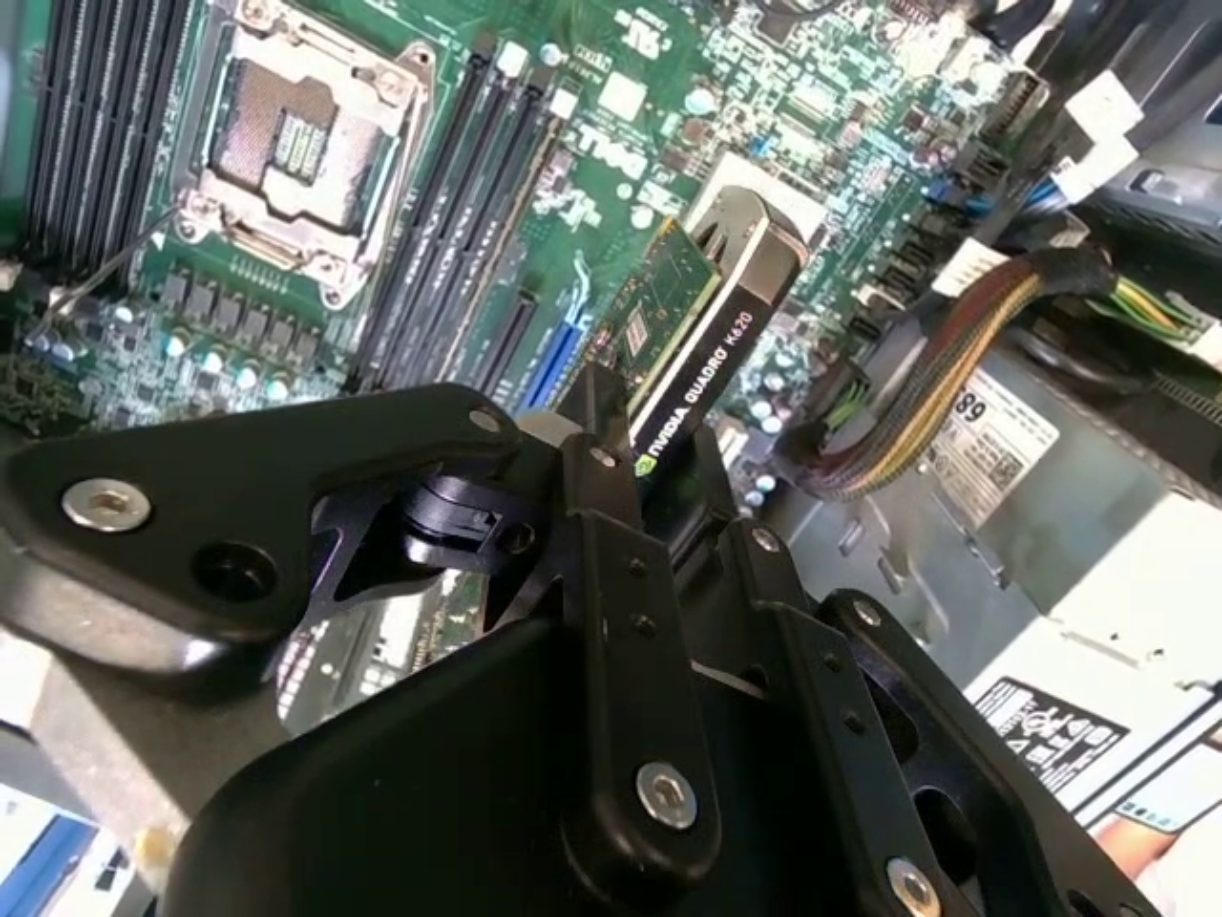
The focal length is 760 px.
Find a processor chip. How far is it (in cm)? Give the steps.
Location: (316, 123)
Opposite edges: (201, 122), (408, 185)
Apparent size = √((408 - 201)² + (185 - 122)²) = 216 px
Actual size ≈ 7.4 cm
Depth = focal length × actual size / apparent size = 760 × 7.4 / 216 = 26.0 cm
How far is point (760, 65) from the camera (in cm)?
26.2
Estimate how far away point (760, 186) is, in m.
0.28
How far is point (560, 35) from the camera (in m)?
0.26
